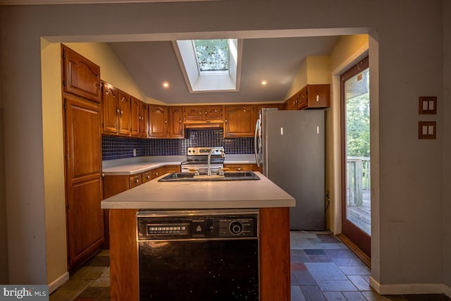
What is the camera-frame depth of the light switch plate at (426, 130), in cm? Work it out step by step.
Opposite edges: (427, 121), (427, 139)
Real span parallel to the image plane ≈ 14.1 cm
Span in the image = 139 - 121 = 18 px
Focal length ≈ 240 px
Distance = focal length * real span / span in the image = 240 * 14.1 / 18 = 188.0 cm
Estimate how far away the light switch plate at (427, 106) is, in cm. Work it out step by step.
Opposite edges: (418, 105), (436, 105)
Real span parallel to the image plane ≈ 14.2 cm
Span in the image = 436 - 418 = 18 px
Distance = focal length * real span / span in the image = 240 * 14.2 / 18 = 189.3 cm
